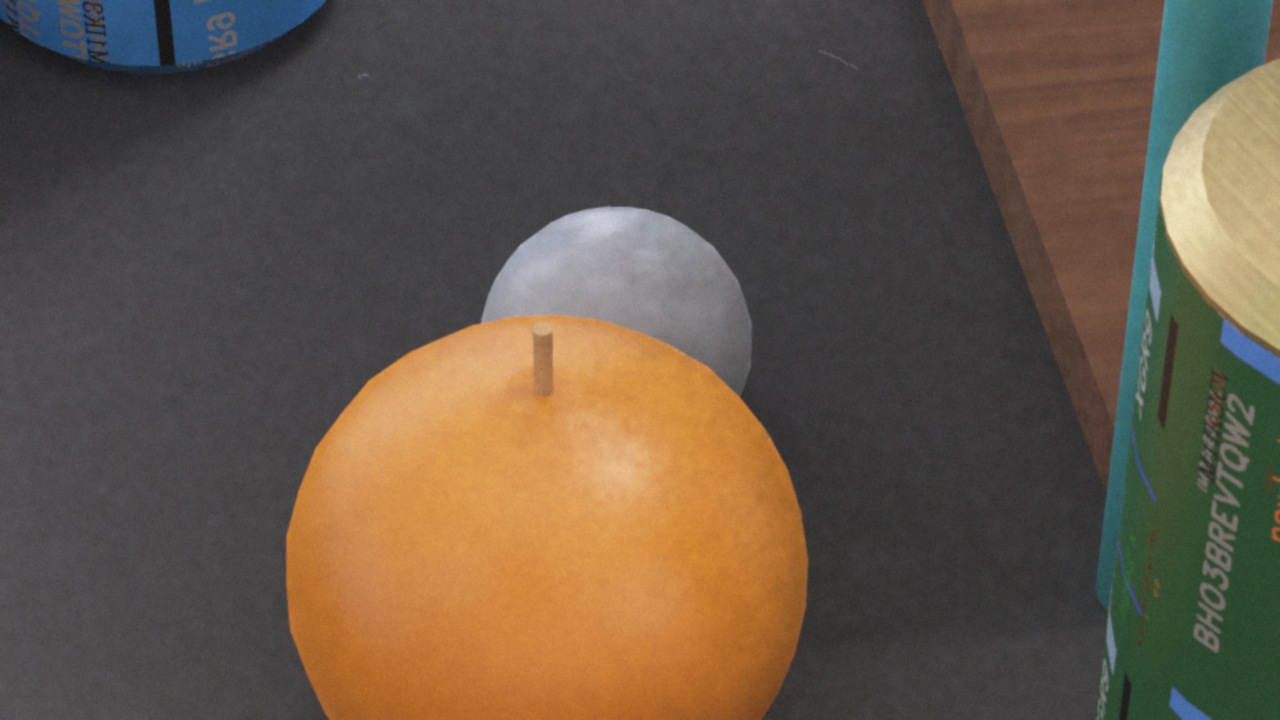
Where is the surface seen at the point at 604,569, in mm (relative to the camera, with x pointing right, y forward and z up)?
(-4, 450, -26)

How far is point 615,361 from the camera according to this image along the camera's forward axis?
1.536 feet

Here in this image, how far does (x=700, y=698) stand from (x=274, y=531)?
0.323 feet

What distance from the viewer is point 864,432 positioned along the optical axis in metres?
0.551

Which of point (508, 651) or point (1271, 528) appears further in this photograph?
point (508, 651)

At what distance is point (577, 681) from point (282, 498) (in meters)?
0.101

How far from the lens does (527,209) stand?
1.941ft

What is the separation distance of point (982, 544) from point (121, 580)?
4.91 inches

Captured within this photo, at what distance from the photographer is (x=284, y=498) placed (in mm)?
539

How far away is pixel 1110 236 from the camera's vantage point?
0.566 metres

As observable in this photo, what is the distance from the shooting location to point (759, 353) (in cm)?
56.5

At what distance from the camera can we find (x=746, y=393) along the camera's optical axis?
0.557 m

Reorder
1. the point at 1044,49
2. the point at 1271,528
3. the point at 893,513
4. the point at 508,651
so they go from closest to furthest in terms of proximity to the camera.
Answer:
the point at 1271,528 < the point at 508,651 < the point at 893,513 < the point at 1044,49

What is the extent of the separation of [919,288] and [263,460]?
0.108 meters

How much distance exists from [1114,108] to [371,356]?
0.418ft

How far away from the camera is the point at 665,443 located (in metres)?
0.459

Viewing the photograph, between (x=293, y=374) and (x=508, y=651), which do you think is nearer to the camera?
(x=508, y=651)

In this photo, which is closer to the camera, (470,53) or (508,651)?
(508,651)

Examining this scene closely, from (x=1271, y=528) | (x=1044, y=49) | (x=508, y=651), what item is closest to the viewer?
(x=1271, y=528)

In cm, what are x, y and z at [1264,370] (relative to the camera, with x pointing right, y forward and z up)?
(6.6, 38.7, -0.1)

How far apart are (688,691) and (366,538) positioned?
0.045 metres

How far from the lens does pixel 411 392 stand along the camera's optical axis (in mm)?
467

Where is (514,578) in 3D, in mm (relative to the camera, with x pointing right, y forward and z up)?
(-15, 449, -27)
